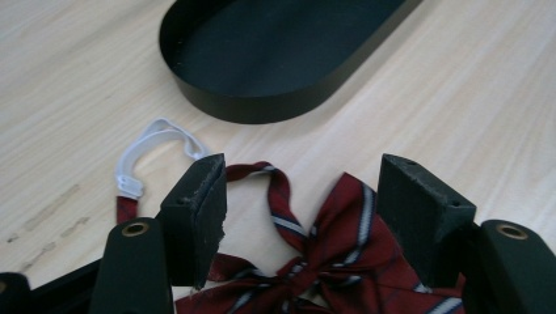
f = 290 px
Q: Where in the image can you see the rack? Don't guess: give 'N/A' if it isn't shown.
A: N/A
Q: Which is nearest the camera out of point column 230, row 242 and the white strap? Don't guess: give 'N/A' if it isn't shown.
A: point column 230, row 242
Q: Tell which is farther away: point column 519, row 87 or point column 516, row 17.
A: point column 516, row 17
